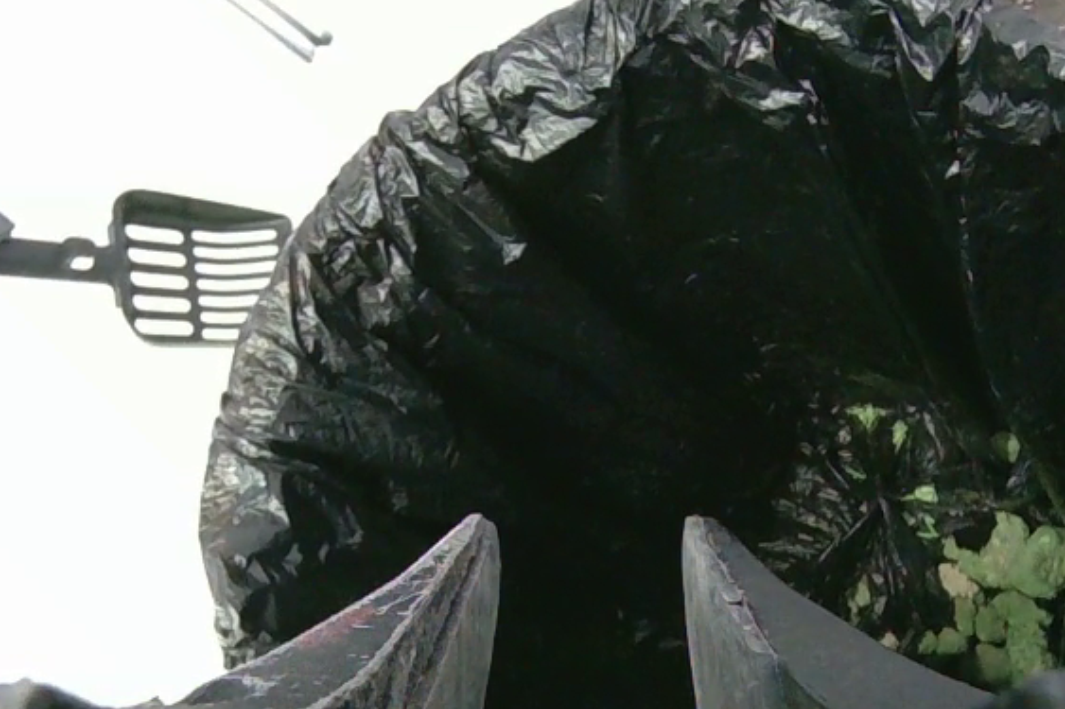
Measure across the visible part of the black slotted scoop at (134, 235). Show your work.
Real size ≈ 7.5 cm
Opposite edges: (121, 308), (143, 191)
Size in the image = sqrt((143 - 121)^2 + (308 - 191)^2) = 119 px
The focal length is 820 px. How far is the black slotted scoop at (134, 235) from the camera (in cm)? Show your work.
Depth = focal length * real size / size in the image = 820 * 7.5 / 119 = 51.7 cm
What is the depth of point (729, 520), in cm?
40.7
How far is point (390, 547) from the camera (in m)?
0.255
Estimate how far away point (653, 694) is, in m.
0.341
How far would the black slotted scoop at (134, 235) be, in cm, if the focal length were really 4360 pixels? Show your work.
Depth = focal length * real size / size in the image = 4360 * 7.5 / 119 = 274.8 cm
